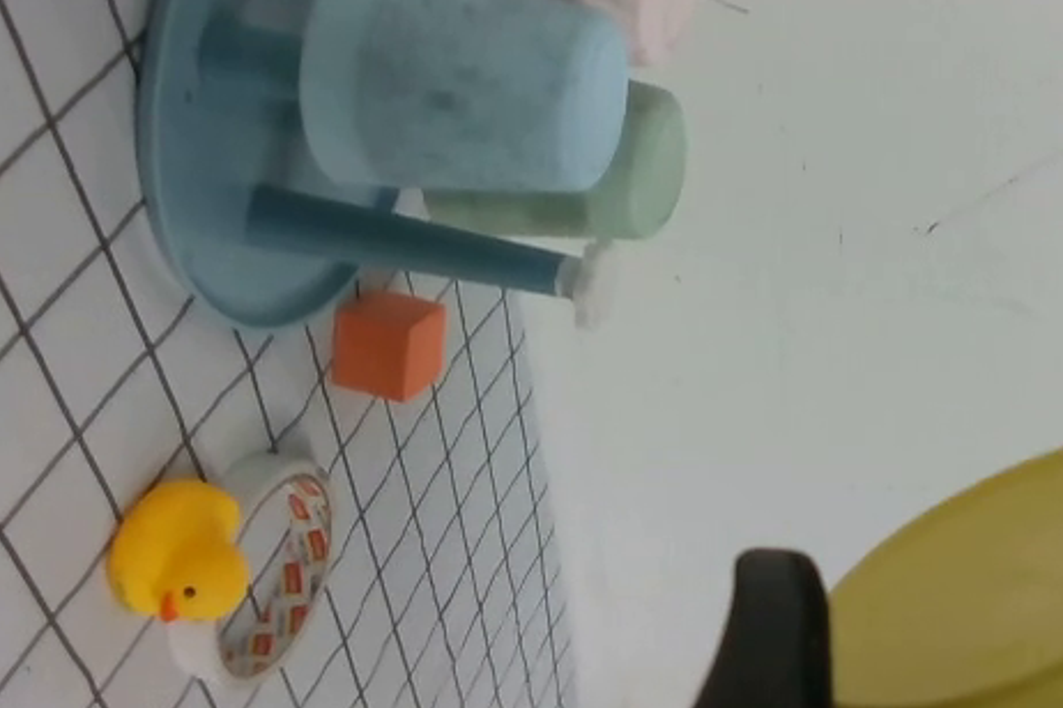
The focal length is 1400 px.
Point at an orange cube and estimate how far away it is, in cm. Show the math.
Position in the image: (387, 345)
Endpoints: (332, 337), (443, 351)
Size in the image = sqrt((443 - 332)^2 + (351 - 337)^2) = 112 px
True size ≈ 4.7 cm
Distance = focal length * true size / size in the image = 1400 * 4.7 / 112 = 58.8 cm
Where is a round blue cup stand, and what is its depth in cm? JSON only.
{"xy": [187, 93], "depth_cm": 43.3}
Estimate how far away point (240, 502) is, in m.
0.494
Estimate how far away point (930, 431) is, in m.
0.743
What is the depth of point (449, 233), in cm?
47.3
